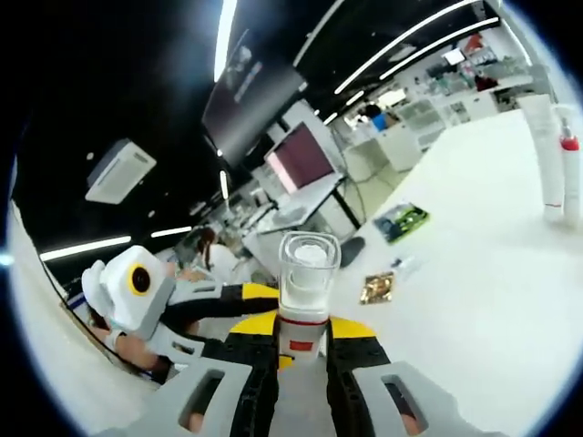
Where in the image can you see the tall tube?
(549, 155)

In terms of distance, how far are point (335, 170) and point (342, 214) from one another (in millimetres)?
1468

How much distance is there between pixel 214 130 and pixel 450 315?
3.493 feet

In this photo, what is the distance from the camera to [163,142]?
6.804ft

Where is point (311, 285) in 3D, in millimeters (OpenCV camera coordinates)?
(4, 28, 90)

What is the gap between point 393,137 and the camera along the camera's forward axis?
230.1cm

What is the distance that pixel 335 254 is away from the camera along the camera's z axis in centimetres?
9.2

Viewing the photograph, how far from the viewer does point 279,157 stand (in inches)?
31.57

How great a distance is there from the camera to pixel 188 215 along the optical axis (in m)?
4.182

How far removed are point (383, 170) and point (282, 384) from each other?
370.9 cm

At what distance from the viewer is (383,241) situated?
0.420 m

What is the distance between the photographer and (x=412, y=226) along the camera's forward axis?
0.384 meters

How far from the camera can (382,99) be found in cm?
397.8

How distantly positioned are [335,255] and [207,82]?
2.739m

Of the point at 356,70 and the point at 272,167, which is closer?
the point at 272,167

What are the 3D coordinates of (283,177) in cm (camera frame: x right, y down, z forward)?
(-9.4, -23.4, 87.1)

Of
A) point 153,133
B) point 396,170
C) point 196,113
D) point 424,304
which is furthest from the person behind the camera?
point 396,170

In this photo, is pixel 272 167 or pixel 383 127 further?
pixel 383 127
